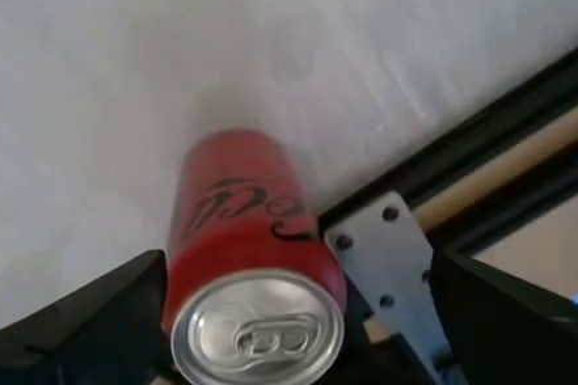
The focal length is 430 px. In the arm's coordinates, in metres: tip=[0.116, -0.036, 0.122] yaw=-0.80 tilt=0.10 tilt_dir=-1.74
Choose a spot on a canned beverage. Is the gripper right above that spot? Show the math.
Canned beverage: pixel (257, 282)
Where the gripper would land: (290, 214)
Offset right in the picture ≈ -0.012 m
Offset up in the picture ≈ -0.005 m
Picture right, in the arm's axes = (cos(yaw), sin(yaw)) = (cos(-0.80), sin(-0.80)) = (0.697, -0.717)
Picture up, in the arm's axes = (-sin(yaw), cos(yaw)) = (0.717, 0.697)
Move = offset right × picture right + offset up × picture up = -0.012 × (0.697, -0.717) + (-0.005) × (0.717, 0.697) = (-0.012, 0.005) m
Goal = tip + move = (0.116, -0.036) + (-0.012, 0.005) = (0.104, -0.031) m
Length of the move = √((-0.012)² + 0.005²) = 0.013 m
Lined up (within 0.02 m)? 0.013 < 0.02, so yes
